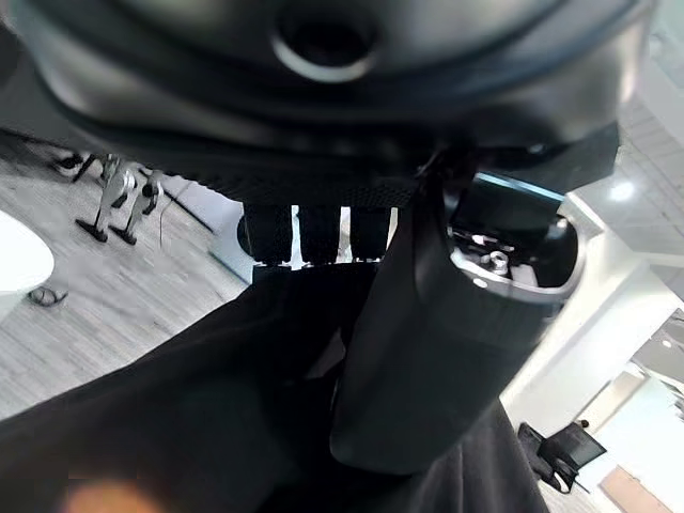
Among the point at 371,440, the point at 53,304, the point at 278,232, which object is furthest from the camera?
the point at 53,304

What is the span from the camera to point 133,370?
10.3cm

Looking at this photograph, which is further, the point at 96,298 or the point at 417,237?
the point at 96,298

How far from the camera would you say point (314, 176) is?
0.077 m

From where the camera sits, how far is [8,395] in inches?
30.11

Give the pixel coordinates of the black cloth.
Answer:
(171,428)

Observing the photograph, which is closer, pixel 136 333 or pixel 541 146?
pixel 541 146

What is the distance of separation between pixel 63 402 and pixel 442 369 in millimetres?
109

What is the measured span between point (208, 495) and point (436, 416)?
0.224 ft

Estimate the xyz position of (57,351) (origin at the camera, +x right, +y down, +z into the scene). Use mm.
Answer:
(-877, 238, 941)

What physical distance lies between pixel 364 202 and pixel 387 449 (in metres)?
0.071

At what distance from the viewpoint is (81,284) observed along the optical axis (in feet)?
3.934

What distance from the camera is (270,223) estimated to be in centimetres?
13.6

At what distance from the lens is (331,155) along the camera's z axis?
0.216ft

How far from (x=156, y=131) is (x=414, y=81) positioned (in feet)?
0.160

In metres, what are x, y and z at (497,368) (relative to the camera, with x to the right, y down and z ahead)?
(0.030, 0.021, 0.069)

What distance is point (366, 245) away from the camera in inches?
5.52

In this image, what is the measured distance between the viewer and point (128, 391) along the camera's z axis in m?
0.093
